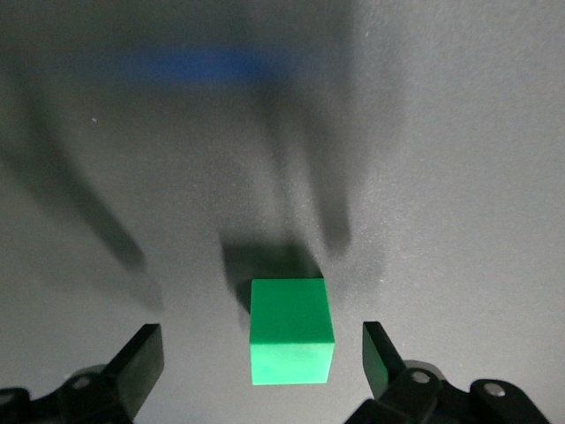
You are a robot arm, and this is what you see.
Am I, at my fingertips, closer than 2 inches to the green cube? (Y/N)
Y.
